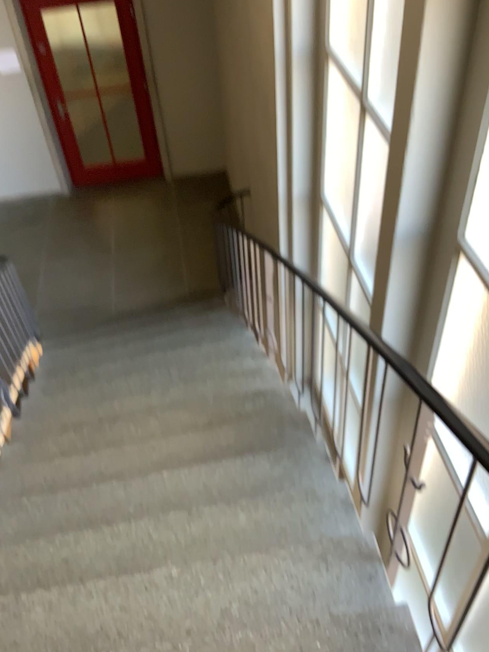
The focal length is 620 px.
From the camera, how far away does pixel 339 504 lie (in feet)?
8.26

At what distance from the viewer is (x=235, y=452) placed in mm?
3012

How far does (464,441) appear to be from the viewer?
144 cm

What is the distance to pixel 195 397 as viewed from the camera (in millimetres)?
3704

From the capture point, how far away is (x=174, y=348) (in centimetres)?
462

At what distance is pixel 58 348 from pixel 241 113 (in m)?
2.34

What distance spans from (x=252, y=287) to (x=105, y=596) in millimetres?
2495

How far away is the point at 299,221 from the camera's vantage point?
3.89 m

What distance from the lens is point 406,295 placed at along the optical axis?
2.35 meters

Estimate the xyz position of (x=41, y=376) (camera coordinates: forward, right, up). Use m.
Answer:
(4.40, -1.44, -0.36)

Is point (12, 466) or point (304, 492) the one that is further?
point (12, 466)

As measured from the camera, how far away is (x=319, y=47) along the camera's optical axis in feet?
10.6

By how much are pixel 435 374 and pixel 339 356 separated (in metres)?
0.39

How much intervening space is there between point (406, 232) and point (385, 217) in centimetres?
9

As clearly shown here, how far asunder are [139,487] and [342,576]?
3.54ft

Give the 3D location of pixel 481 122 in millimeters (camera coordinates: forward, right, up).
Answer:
(1691, 647, 556)

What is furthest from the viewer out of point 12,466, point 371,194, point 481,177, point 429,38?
point 12,466

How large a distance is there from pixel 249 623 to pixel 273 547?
0.38 m

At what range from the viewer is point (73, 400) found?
389cm

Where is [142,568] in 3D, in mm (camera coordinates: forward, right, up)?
(2249, -367, -873)

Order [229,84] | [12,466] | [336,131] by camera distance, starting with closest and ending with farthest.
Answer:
[12,466], [336,131], [229,84]

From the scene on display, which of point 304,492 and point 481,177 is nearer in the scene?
point 481,177

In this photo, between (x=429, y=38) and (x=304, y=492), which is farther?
(x=304, y=492)
